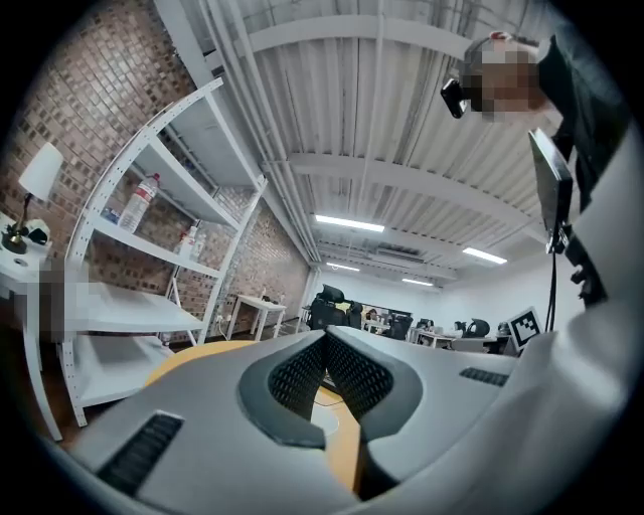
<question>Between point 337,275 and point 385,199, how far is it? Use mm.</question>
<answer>2922 millimeters.</answer>
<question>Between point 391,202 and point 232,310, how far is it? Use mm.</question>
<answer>3078 millimeters.</answer>
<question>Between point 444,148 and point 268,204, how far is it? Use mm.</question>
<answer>2582 millimeters.</answer>
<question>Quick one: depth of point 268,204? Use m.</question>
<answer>2.343 meters.</answer>
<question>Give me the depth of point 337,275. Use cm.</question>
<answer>477.9 centimeters.</answer>
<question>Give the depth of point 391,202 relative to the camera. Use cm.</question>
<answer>238.1 centimeters.</answer>
